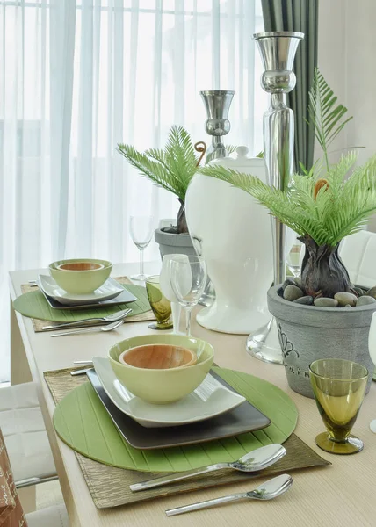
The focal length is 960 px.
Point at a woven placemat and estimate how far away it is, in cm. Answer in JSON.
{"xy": [120, 479], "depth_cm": 132.2}
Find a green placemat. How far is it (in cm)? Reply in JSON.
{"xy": [119, 453], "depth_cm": 137.9}
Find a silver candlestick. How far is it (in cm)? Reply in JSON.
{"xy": [276, 161], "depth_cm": 179.8}
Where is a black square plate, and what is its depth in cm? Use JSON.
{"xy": [182, 432], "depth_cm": 142.8}
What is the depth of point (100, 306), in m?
2.18
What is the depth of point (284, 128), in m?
1.79
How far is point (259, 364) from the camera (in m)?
1.78
